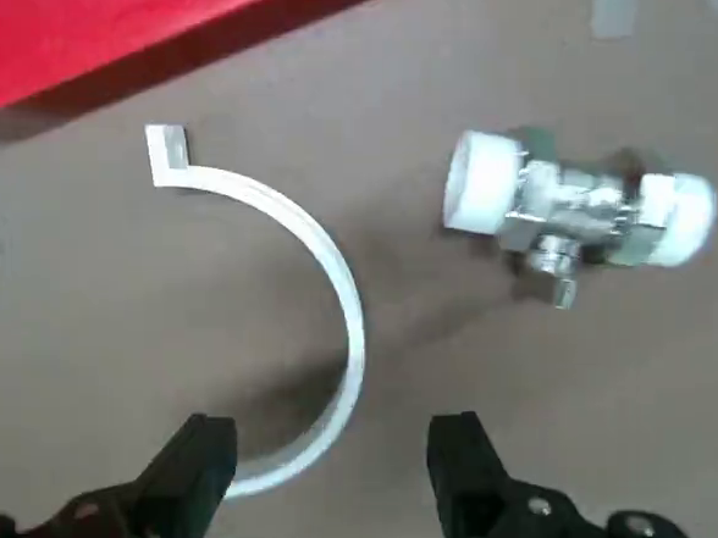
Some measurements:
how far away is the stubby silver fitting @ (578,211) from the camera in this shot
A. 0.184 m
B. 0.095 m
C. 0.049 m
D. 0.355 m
A
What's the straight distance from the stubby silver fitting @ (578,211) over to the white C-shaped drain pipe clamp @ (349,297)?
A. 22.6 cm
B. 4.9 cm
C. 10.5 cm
C
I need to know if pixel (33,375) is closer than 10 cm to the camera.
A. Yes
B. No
B
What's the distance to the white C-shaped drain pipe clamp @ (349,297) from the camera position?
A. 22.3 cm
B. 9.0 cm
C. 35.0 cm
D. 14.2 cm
A
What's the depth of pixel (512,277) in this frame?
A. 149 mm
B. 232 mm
B
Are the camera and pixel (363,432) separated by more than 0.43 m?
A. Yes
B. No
B
